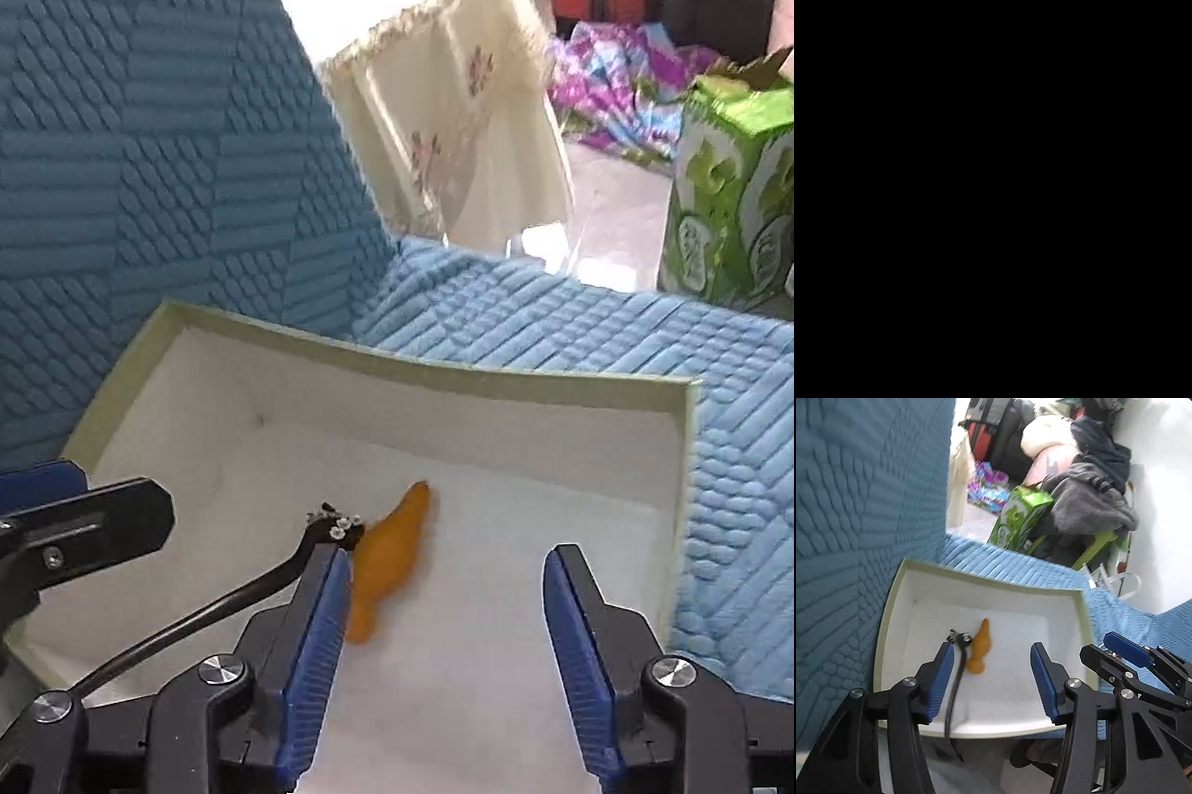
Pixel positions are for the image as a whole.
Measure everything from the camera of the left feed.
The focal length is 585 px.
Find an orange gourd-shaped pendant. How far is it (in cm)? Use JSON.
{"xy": [390, 570], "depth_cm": 26.2}
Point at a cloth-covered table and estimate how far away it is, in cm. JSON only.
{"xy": [445, 79], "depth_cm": 47.0}
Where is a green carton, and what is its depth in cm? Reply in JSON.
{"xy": [740, 193], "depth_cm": 56.2}
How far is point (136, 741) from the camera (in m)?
0.065
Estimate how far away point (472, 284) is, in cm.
36.4
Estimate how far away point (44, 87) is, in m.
0.165
